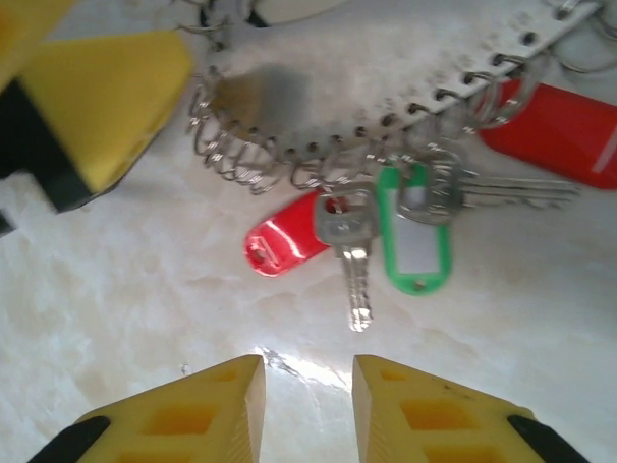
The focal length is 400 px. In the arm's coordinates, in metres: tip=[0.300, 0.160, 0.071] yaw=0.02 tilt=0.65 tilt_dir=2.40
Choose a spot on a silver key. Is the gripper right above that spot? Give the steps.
Silver key: pixel (350, 228)
Where the gripper would land: (387, 316)
Gap right in the picture ≈ -0.013 m
Gap up in the picture ≈ 0.032 m
Picture right, in the arm's axes = (cos(yaw), sin(yaw)) = (cos(0.02), sin(0.02)) = (1.000, 0.020)
Picture up, in the arm's axes = (-sin(yaw), cos(yaw)) = (-0.020, 1.000)
Move = gap right · picture right + gap up · picture up = -0.013 · (1.000, 0.020) + 0.032 · (-0.020, 1.000) = (-0.014, 0.032) m
New position = tip + move = (0.300, 0.160) + (-0.014, 0.032) = (0.286, 0.192) m
Distance to move = √((-0.014)² + 0.032²) = 0.035 m
Lined up (within 0.02 m)? 0.035 ≥ 0.02, so no
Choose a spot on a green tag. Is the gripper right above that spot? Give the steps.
Green tag: pixel (415, 248)
Where the gripper would land: (387, 316)
Gap right in the picture ≈ 0.012 m
Gap up in the picture ≈ 0.026 m
Picture right, in the arm's axes = (cos(yaw), sin(yaw)) = (cos(0.02), sin(0.02)) = (1.000, 0.020)
Picture up, in the arm's axes = (-sin(yaw), cos(yaw)) = (-0.020, 1.000)
Move = gap right · picture right + gap up · picture up = 0.012 · (1.000, 0.020) + 0.026 · (-0.020, 1.000) = (0.011, 0.026) m
New position = tip + move = (0.300, 0.160) + (0.011, 0.026) = (0.311, 0.186) m
Distance to move = √(0.011² + 0.026²) = 0.028 m
Lined up (within 0.02 m)? 0.028 ≥ 0.02, so no
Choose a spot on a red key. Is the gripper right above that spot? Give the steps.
Red key: pixel (282, 241)
Where the gripper would land: (387, 316)
Gap right in the picture ≈ -0.039 m
Gap up in the picture ≈ 0.027 m
Picture right, in the arm's axes = (cos(yaw), sin(yaw)) = (cos(0.02), sin(0.02)) = (1.000, 0.020)
Picture up, in the arm's axes = (-sin(yaw), cos(yaw)) = (-0.020, 1.000)
Move = gap right · picture right + gap up · picture up = -0.039 · (1.000, 0.020) + 0.027 · (-0.020, 1.000) = (-0.040, 0.026) m
New position = tip + move = (0.300, 0.160) + (-0.040, 0.026) = (0.260, 0.186) m
Distance to move = √((-0.040)² + 0.026²) = 0.048 m
Lined up (within 0.02 m)? 0.048 ≥ 0.02, so no
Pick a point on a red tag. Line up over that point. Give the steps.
Red tag: pixel (576, 136)
Where the gripper would land: (387, 316)
Gap right in the picture ≈ 0.057 m
Gap up in the picture ≈ 0.060 m
Picture right, in the arm's axes = (cos(yaw), sin(yaw)) = (cos(0.02), sin(0.02)) = (1.000, 0.020)
Picture up, in the arm's axes = (-sin(yaw), cos(yaw)) = (-0.020, 1.000)
Move = gap right · picture right + gap up · picture up = 0.057 · (1.000, 0.020) + 0.060 · (-0.020, 1.000) = (0.056, 0.061) m
New position = tip + move = (0.300, 0.160) + (0.056, 0.061) = (0.356, 0.221) m
Distance to move = √(0.056² + 0.061²) = 0.083 m
Lined up before moving (within 0.02 m)? 0.083 ≥ 0.02, so no
